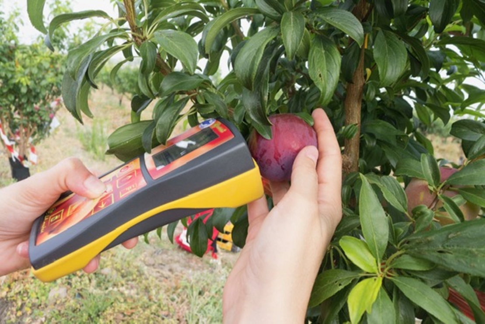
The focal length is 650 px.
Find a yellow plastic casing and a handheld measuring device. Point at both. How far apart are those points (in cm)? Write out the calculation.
Yellow plastic casing: pixel (197, 200), depth ≈ 53.6 cm
Handheld measuring device: pixel (147, 196), depth ≈ 53.5 cm
Difference across the image ≈ 4.1 cm
Depth difference = 53.6 − 53.5 = 0.1 cm
Straight-line distance = √(difference across the image² + depth difference²) = √(4.1² + 0.1²) = 4.1 cm
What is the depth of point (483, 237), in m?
0.412
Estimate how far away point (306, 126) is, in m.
0.557
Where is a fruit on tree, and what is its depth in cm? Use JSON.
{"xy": [431, 200], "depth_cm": 55.7}
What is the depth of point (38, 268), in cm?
53.0
